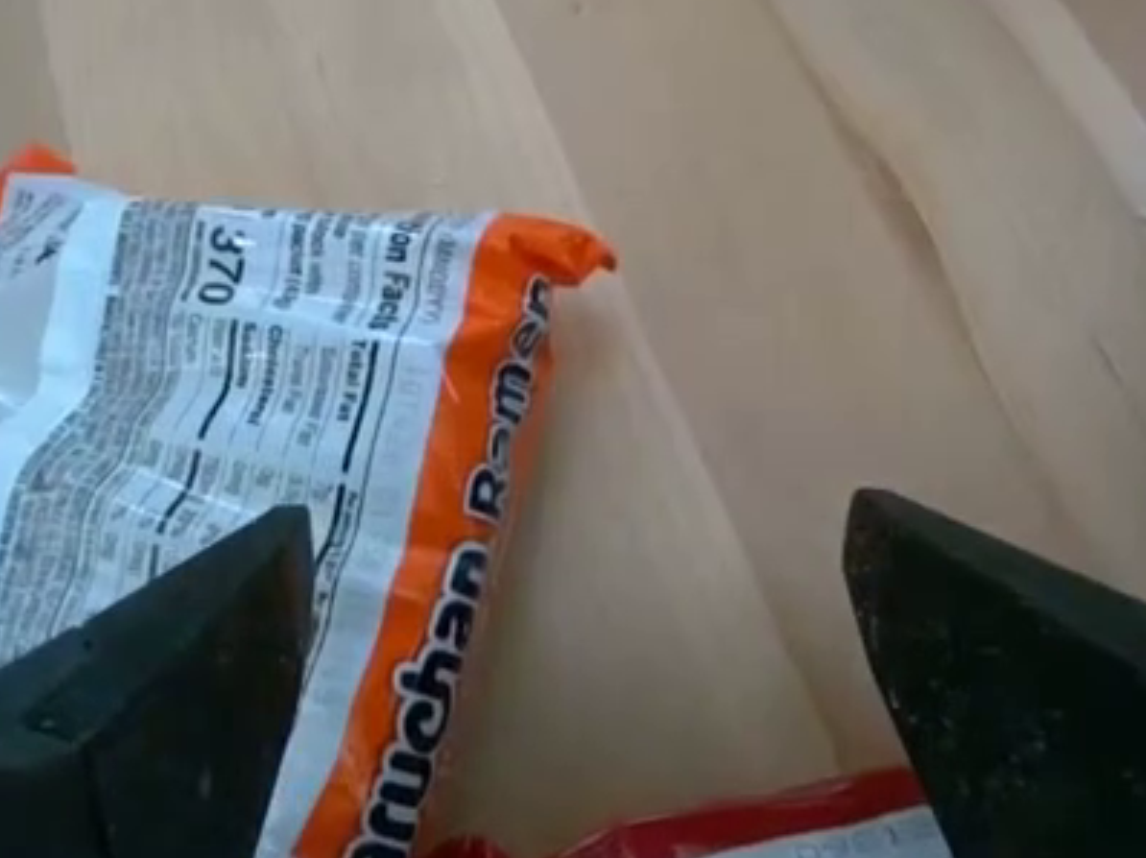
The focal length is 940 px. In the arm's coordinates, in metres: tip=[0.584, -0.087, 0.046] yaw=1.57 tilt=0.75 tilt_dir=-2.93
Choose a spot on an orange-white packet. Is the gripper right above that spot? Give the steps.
Orange-white packet: at (202, 513)
Where the gripper would land: (605, 611)
Gap right in the image ≈ -0.054 m
Gap up in the image ≈ 0.010 m
Image right, in the arm's axes = (cos(yaw), sin(yaw)) = (cos(1.57), sin(1.57)) = (0.001, 1.000)
Image up, in the arm's axes = (-sin(yaw), cos(yaw)) = (-1.000, 0.001)
Move = gap right · image right + gap up · image up = -0.054 · (0.001, 1.000) + 0.010 · (-1.000, 0.001) = (-0.010, -0.054) m
New position = tip + move = (0.584, -0.087) + (-0.010, -0.054) = (0.574, -0.141) m
Length of the move = √((-0.010)² + (-0.054)²) = 0.055 m
Lined up (within 0.02 m)? 0.055 ≥ 0.02, so no
